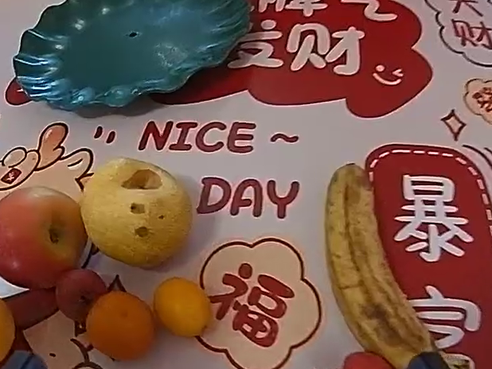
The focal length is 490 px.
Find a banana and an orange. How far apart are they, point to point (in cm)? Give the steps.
Banana: at (376, 311), depth ≈ 24.7 cm
Orange: at (120, 321), depth ≈ 26.5 cm
Offset across the image ≈ 14.0 cm
Depth offset = 26.5 - 24.7 = 1.8 cm
Total distance = √(offset across the image² + depth offset²) = √(14.0² + 1.8²) = 14.1 cm
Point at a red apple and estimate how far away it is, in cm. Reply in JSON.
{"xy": [36, 235], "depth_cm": 28.0}
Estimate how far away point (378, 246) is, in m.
0.273
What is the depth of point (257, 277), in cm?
30.4
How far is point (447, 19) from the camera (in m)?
0.429
